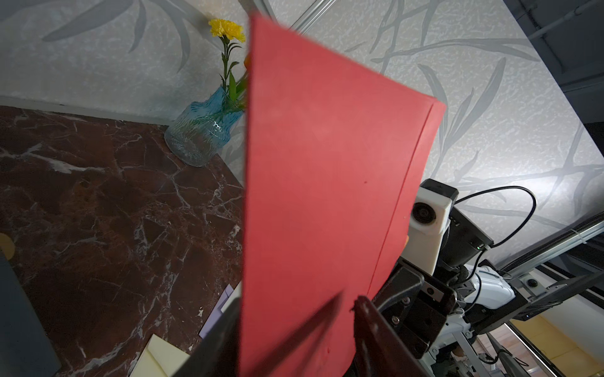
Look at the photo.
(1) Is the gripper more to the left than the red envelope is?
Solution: Yes.
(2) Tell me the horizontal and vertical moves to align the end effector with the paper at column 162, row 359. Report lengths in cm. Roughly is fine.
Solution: 18 cm to the left / 22 cm down.
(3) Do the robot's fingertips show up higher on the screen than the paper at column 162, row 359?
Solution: Yes.
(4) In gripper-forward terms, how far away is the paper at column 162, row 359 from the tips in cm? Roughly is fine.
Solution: About 9 cm.
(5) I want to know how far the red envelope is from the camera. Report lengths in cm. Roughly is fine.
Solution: About 6 cm.
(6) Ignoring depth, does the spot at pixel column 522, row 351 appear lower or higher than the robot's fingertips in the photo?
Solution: Lower.
